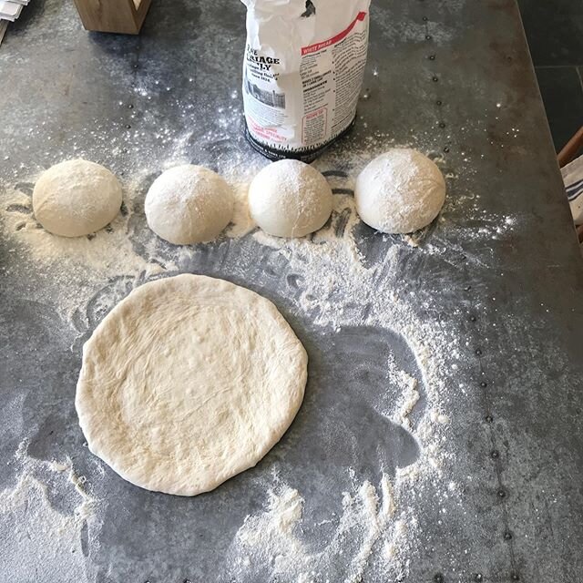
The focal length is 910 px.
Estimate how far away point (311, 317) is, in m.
1.14
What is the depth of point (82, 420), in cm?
106.3
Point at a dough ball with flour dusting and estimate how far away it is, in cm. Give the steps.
Position in the image: (400, 191)
Edge pixels: (356, 208), (442, 175)
Apparent size = sqrt((442 - 356)^2 + (208 - 175)^2) = 92 px
Real size ≈ 11.5 cm
Depth = focal length * real size / apparent size = 910 * 11.5 / 92 = 113.8 cm
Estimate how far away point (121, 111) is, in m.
1.25
